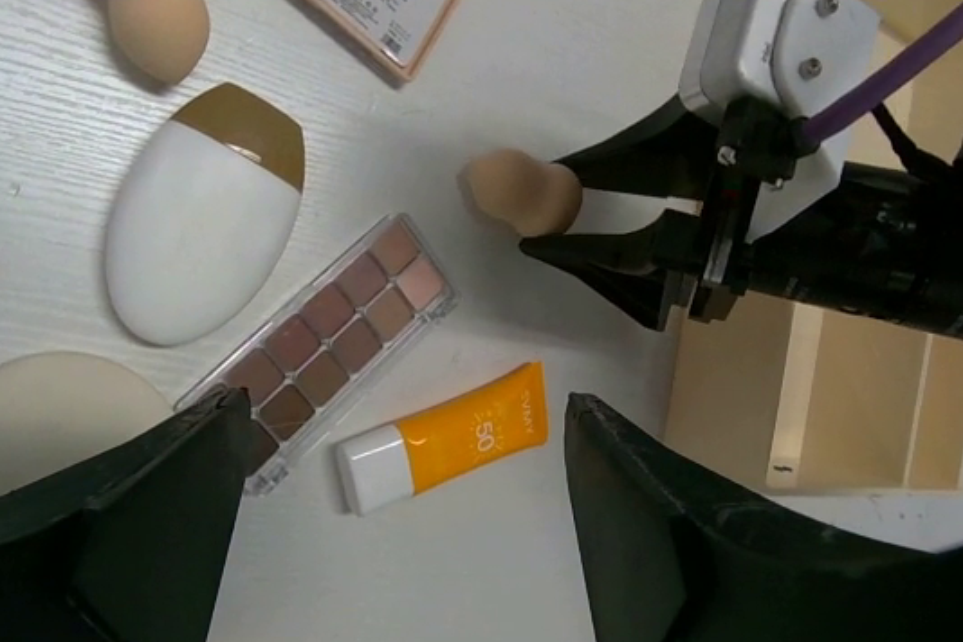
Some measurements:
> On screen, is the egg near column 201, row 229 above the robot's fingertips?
Yes.
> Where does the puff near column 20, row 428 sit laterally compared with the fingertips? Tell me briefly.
Close to 5.6 in left.
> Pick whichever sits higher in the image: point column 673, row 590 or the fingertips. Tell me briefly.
In the image, the fingertips appear higher than point column 673, row 590.
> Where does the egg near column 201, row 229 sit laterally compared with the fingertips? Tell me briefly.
Close to 3.1 in left.
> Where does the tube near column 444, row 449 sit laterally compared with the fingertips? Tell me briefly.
Close to 0.4 in right.
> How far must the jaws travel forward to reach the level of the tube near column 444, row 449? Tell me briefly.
3.1 in forward.
